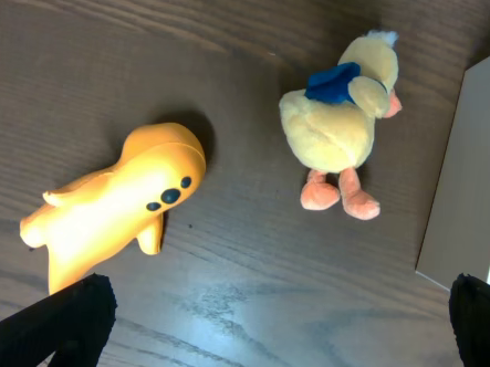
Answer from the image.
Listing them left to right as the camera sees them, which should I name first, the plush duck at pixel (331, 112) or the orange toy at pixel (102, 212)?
the orange toy
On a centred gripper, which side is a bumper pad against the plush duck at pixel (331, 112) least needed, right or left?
left
